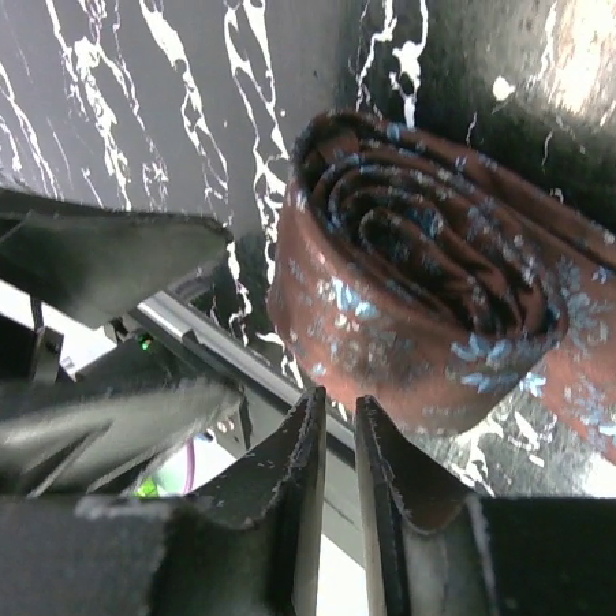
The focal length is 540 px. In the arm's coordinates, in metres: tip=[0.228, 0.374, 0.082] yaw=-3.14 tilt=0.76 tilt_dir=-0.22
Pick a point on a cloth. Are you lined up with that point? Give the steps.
Cloth: pixel (439, 286)
Where the gripper would land if lowered straight down: (355, 387)
Gap right in the picture ≈ 0.009 m
Gap up in the picture ≈ 0.027 m
Picture right, in the arm's axes = (cos(yaw), sin(yaw)) = (cos(-3.14), sin(-3.14)) = (-1.000, -0.002)
Picture up, in the arm's axes = (-sin(yaw), cos(yaw)) = (0.002, -1.000)
Move = gap right × picture right + gap up × picture up = 0.009 × (-1.000, -0.002) + 0.027 × (0.002, -1.000) = (-0.009, -0.027) m
Target = tip + move = (0.228, 0.374) + (-0.009, -0.027) = (0.219, 0.347) m
Distance to move = √((-0.009)² + (-0.027)²) = 0.028 m
Lined up (within 0.02 m)? 0.028 ≥ 0.02, so no
